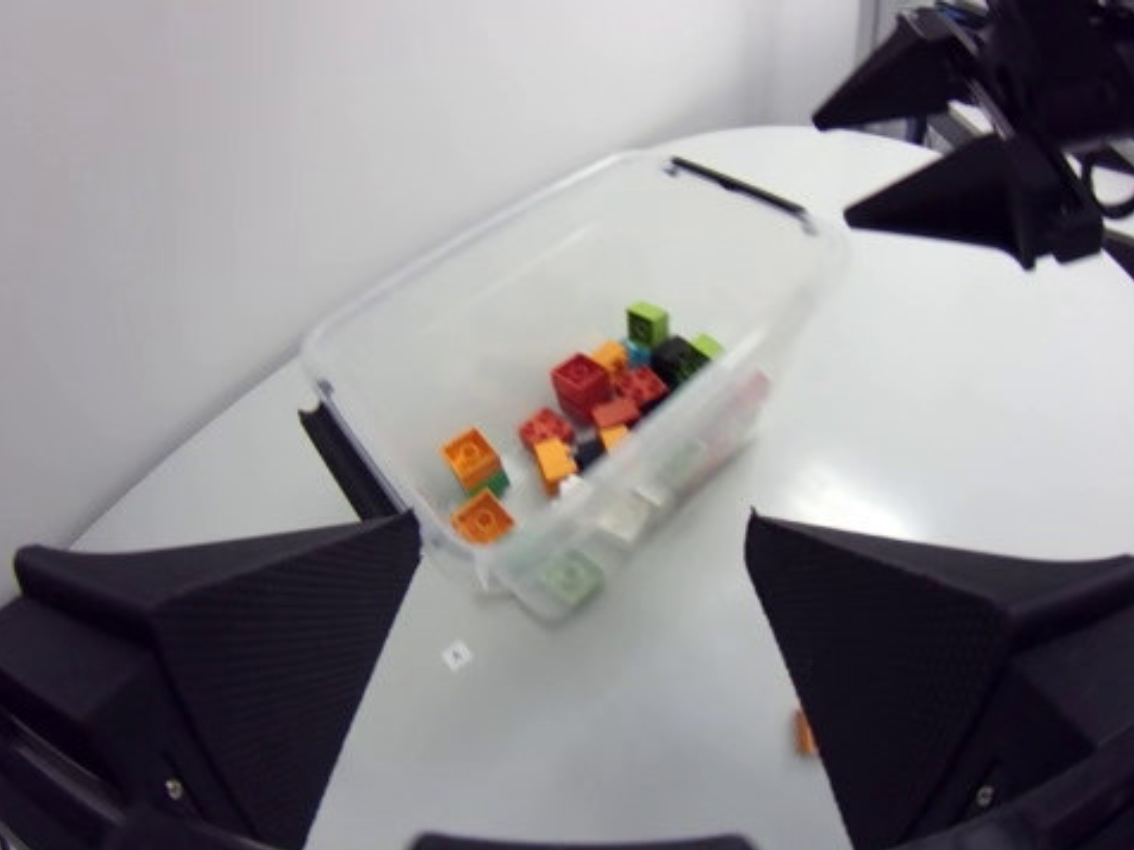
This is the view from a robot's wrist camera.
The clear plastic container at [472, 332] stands 18 cm high.
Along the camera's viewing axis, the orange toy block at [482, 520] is 36 cm out.
